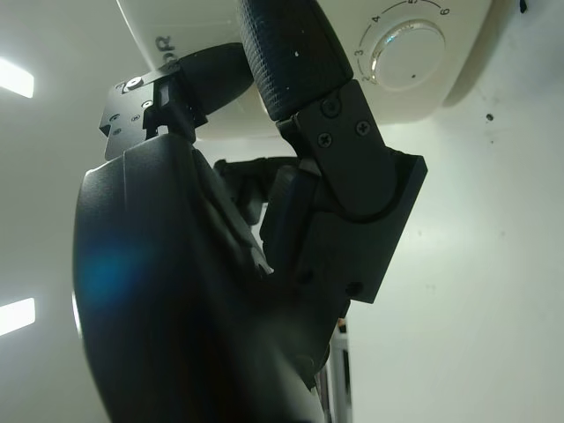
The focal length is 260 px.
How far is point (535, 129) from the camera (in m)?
0.10
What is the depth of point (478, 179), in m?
0.14
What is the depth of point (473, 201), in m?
0.15
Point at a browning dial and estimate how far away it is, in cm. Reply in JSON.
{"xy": [407, 55], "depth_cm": 11.3}
